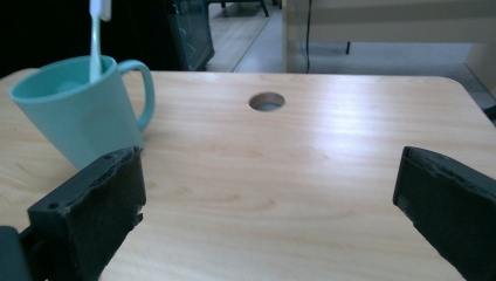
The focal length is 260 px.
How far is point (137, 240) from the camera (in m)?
0.206
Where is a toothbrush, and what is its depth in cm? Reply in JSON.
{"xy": [98, 14], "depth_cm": 24.1}
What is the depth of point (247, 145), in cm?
28.2
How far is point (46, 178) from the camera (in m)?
0.273
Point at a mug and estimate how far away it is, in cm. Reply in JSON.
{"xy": [77, 110], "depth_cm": 20.3}
